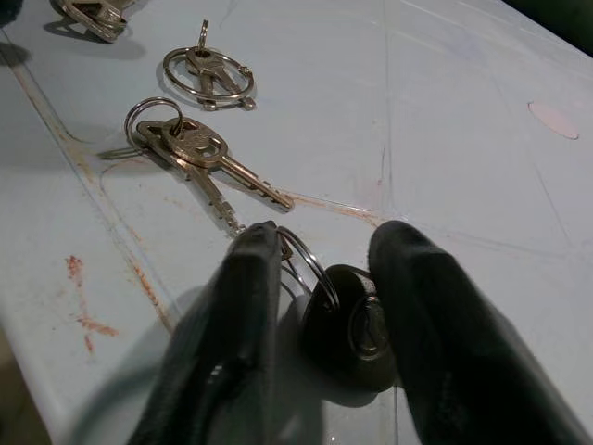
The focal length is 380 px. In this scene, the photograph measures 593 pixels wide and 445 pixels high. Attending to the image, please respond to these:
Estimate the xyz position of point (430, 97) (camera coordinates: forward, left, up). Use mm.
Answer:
(252, -93, 80)

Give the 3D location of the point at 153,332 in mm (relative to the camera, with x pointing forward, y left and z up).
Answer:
(100, 36, -31)

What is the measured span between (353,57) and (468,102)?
0.095 m

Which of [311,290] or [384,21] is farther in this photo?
[384,21]

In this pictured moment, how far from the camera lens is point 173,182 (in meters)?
0.132

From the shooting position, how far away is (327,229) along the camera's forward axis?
0.473 feet

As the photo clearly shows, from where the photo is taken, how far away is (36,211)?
0.355 ft

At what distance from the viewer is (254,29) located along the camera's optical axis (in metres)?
0.221

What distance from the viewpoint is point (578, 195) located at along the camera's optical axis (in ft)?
0.800

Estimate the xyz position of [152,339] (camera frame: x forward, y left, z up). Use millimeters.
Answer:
(99, 36, -32)

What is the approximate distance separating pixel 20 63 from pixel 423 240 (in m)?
0.154

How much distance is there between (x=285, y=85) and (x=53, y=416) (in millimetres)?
166

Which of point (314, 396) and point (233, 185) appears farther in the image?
point (233, 185)

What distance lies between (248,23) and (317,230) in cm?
14.8

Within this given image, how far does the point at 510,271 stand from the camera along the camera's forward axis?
6.64 inches

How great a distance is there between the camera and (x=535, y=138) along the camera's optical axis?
0.278 m

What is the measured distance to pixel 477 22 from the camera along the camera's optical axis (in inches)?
17.45

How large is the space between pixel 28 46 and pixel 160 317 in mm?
122

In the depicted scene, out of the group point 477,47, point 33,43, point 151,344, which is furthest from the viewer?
point 477,47

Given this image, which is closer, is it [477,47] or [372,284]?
[372,284]

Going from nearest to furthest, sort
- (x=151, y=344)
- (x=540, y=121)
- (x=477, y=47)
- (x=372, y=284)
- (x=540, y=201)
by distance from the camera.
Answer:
(x=151, y=344), (x=372, y=284), (x=540, y=201), (x=540, y=121), (x=477, y=47)

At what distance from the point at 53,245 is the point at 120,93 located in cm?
7.2

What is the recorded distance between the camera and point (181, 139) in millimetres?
142
